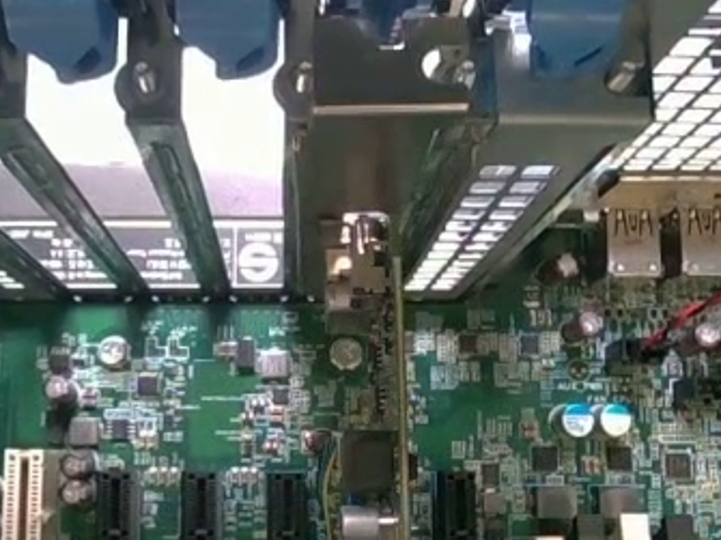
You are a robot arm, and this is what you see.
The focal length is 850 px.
the point at (22, 319) depth value:
20.9 cm.
the point at (453, 35) depth value:
11.2 cm.
the point at (235, 394) depth value:
20.9 cm.
the point at (562, 470) depth value:
21.2 cm.
the point at (24, 392) depth value:
20.4 cm.
the point at (48, 463) depth value:
19.1 cm.
